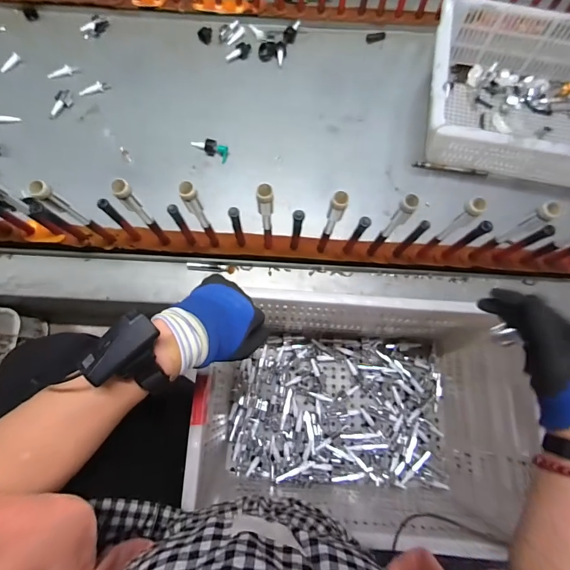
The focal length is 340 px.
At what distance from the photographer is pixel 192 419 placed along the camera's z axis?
1.627 feet

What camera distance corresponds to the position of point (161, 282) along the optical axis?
688 mm

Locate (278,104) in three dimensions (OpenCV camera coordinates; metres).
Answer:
(-0.016, -0.428, 0.800)

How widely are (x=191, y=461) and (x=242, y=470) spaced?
0.904 feet

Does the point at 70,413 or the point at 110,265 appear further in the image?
the point at 110,265

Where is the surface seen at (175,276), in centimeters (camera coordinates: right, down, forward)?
(-22.5, -1.7, 69.4)

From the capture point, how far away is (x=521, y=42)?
2.600ft

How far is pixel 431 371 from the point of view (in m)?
0.796

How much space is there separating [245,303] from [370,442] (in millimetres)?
512

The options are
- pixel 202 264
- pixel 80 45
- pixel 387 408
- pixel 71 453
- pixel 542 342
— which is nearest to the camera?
pixel 71 453

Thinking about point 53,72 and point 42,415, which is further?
point 53,72

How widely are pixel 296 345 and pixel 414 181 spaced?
46.6 cm

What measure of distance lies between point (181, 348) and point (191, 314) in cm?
3.9

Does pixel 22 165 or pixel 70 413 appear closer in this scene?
pixel 70 413

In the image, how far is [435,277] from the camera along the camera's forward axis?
0.715 m

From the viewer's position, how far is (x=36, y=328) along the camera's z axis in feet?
2.667

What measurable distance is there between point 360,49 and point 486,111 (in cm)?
34.8

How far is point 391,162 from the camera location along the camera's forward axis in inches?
29.92

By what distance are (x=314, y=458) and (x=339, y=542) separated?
43.6 centimetres

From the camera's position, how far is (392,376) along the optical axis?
2.589 feet

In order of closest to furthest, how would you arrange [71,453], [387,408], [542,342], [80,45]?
[71,453] → [542,342] → [387,408] → [80,45]

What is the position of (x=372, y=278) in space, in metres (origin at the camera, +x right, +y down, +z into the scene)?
(0.184, -0.013, 0.708)

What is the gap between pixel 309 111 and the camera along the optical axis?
0.793 metres
